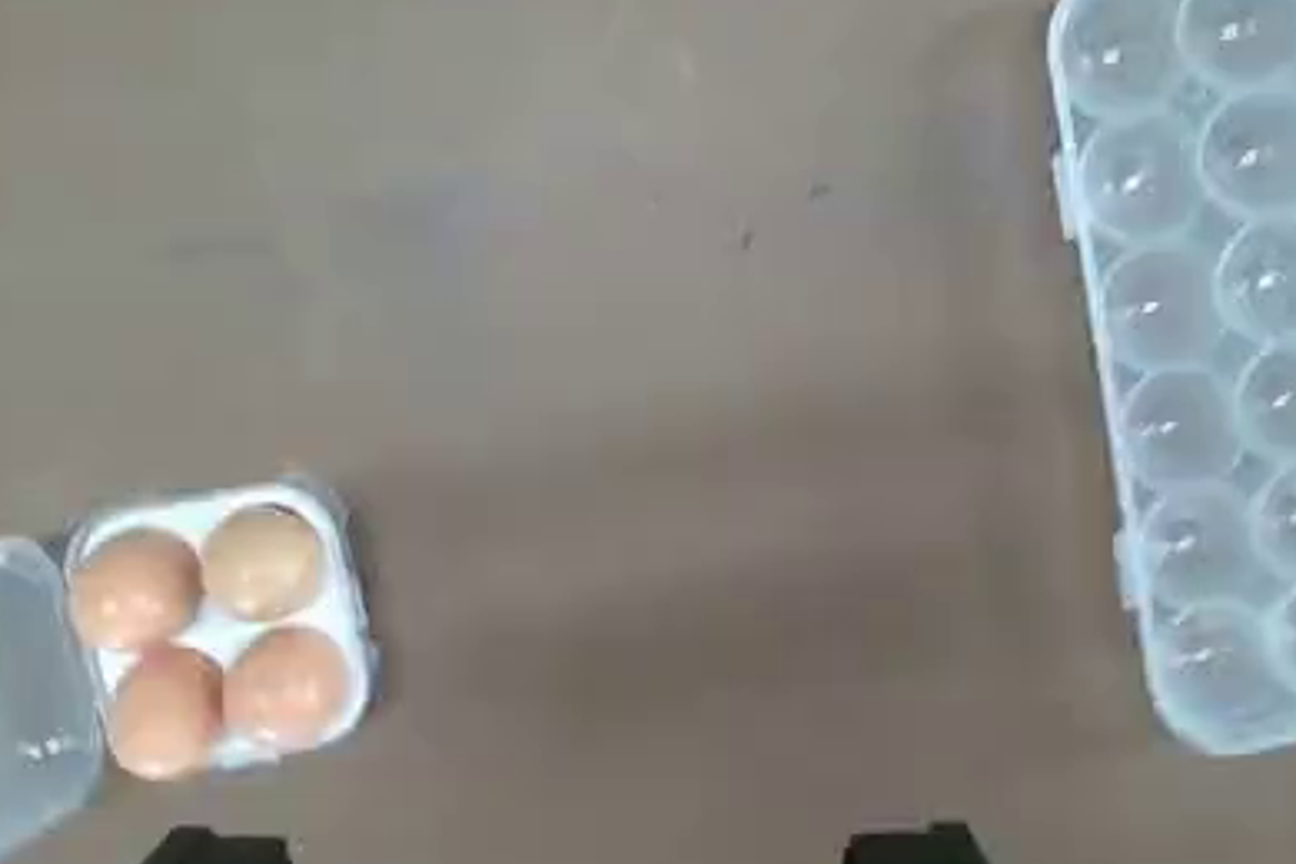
How wide is the orange-brown egg @ (134, 586), for grasping purposes?
roughly 44 mm
Tell me how far into the scene the orange-brown egg @ (134, 586) sits, measured from the camera.
roughly 451 mm
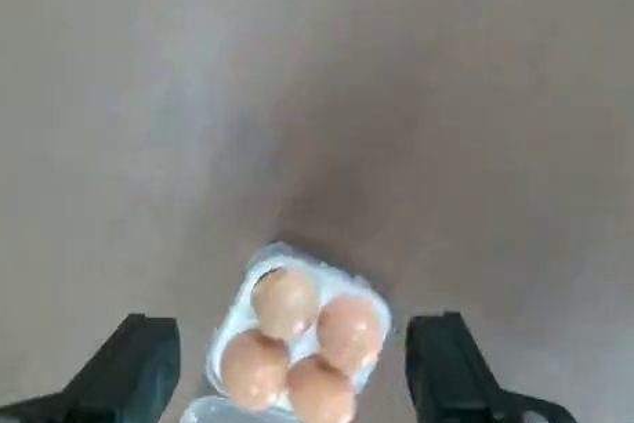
Tell me how far into the scene the orange-brown egg @ (350, 326) sits, measured from the camera.
roughly 329 mm
